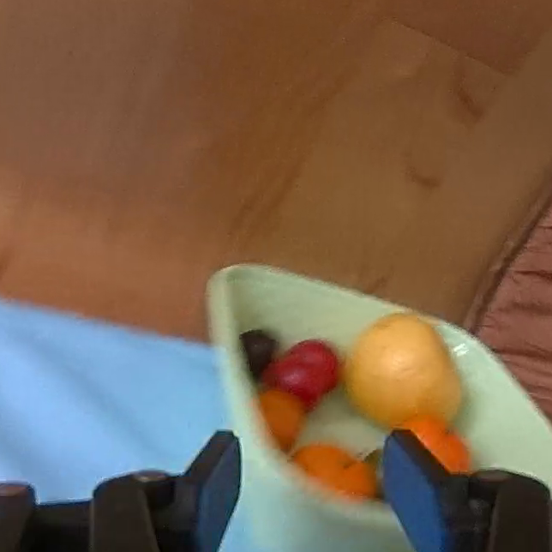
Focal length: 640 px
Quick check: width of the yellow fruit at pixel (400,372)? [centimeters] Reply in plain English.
To fit around the yellow fruit at pixel (400,372), the fingers should spread 5.5 centimeters.
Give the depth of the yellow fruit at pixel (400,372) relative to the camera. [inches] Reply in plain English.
From where the picture was taken, the yellow fruit at pixel (400,372) is about 12.3 inches away.
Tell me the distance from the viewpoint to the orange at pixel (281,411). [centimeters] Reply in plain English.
The camera sees the orange at pixel (281,411) at a depth of 26.5 centimeters.
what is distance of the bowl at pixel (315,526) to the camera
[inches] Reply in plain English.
The bowl at pixel (315,526) appears at a camera distance of 8.2 inches.
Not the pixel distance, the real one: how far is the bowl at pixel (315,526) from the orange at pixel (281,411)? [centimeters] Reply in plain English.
distance from the bowl at pixel (315,526) to the orange at pixel (281,411) is roughly 6.6 centimeters
